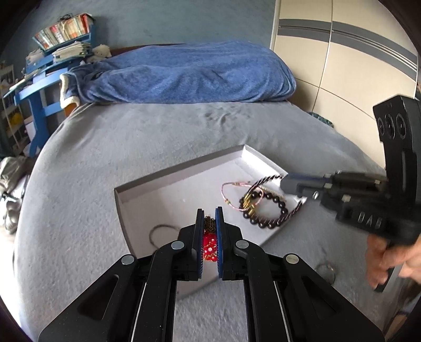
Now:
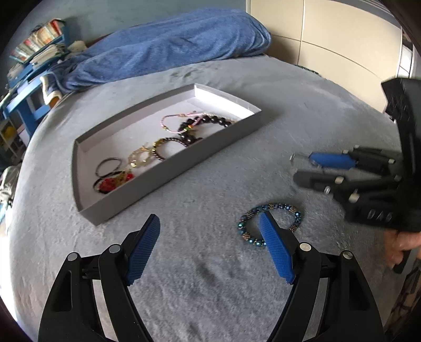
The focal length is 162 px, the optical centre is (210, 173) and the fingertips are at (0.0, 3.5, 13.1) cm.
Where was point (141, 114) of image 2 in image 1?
[190, 171]
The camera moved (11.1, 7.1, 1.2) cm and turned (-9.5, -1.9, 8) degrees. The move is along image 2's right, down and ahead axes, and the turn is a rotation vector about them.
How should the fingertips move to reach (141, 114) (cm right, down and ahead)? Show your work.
Match in image 1: (190, 171)
Lens distortion: too large to triangulate
Estimated depth ≈ 29.5 cm
Right of the camera ≈ -14.3 cm
Down from the camera ≈ -12.2 cm
Offset = (right, down, depth) - fingertips = (-14.3, -12.2, 29.5) - (0.0, 3.5, 13.1) = (-14.3, -15.7, 16.4) cm
Between the fingers? no
